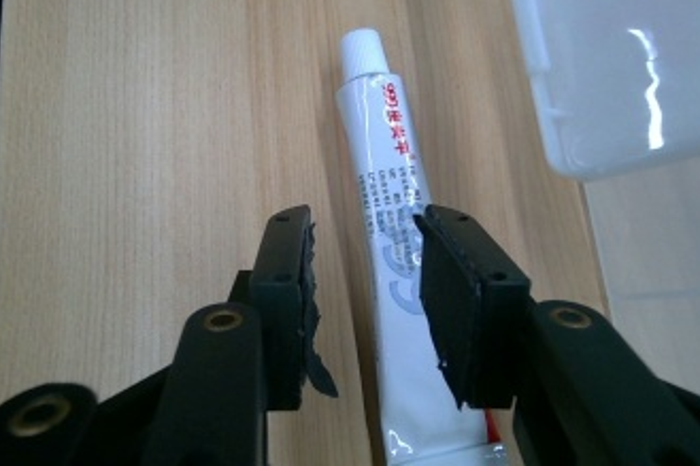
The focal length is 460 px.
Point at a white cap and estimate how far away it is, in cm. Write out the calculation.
Pixel: (362, 45)
Edge pixels: (342, 58), (382, 49)
Size in the image = √((382 - 342)² + (58 - 49)²) = 41 px
Real size ≈ 1.3 cm
Depth = focal length · real size / size in the image = 460 · 1.3 / 41 = 14.6 cm
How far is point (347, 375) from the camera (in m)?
0.137
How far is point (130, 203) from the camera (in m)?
0.146
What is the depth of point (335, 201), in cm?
14.9
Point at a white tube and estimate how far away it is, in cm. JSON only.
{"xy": [435, 435], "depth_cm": 12.8}
